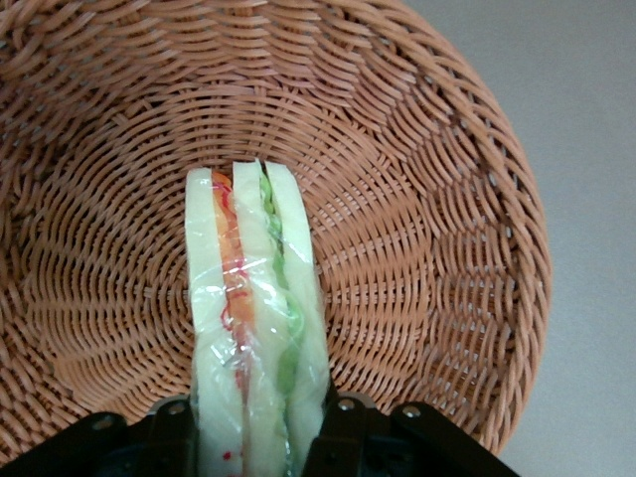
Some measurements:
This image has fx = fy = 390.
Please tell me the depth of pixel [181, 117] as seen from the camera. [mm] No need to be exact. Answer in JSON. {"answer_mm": 189}
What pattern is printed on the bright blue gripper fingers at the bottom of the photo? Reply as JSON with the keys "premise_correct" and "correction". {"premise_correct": false, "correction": "The gripper fingers are black, not bright blue, and have no printed pattern visible."}
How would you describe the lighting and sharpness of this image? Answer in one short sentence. The lighting is fairly dim and even, and the image is a little soft and grainy.
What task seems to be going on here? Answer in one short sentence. A gripper seems to be picking up a wrapped sandwich from a wicker basket or placing it there.
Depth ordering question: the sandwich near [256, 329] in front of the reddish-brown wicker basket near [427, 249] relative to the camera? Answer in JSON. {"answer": true}
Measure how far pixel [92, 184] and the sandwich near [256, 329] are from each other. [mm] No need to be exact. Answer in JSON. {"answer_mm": 124}
